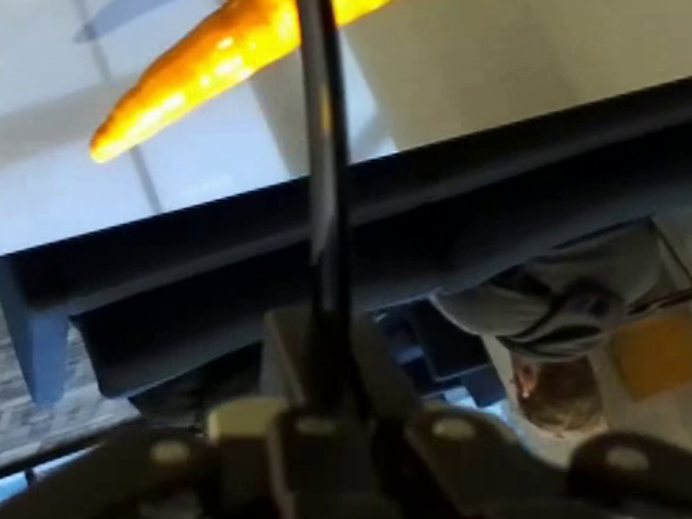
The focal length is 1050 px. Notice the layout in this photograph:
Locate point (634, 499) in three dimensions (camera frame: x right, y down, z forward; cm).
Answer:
(3.0, 2.6, 12.2)

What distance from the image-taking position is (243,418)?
0.456ft

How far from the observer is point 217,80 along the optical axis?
1.185 ft

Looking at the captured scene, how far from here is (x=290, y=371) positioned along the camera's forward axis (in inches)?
5.90

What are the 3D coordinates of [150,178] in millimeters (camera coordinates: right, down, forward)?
(-105, -44, 555)

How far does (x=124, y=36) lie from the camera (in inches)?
15.93

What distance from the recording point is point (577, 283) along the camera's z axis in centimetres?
242.6

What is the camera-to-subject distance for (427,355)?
5.092 m

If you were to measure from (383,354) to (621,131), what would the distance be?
84.84 inches

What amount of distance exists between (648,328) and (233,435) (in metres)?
5.034

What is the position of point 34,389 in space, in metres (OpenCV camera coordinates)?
(-0.750, 0.318, 2.448)

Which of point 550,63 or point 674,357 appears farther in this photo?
point 674,357

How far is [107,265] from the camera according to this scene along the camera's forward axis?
1.852 m

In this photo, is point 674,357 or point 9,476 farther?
point 9,476

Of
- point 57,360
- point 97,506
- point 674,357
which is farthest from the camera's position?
point 674,357

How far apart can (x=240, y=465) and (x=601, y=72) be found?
2.019ft

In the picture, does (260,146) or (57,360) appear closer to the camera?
(260,146)

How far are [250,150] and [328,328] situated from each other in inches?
16.72

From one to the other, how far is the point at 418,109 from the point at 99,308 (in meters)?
1.471

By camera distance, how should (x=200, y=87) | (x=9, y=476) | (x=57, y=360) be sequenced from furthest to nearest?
(x=9, y=476), (x=57, y=360), (x=200, y=87)

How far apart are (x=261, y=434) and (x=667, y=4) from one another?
55.7cm

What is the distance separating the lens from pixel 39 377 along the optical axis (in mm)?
2318

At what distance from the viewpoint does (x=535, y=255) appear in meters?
2.288
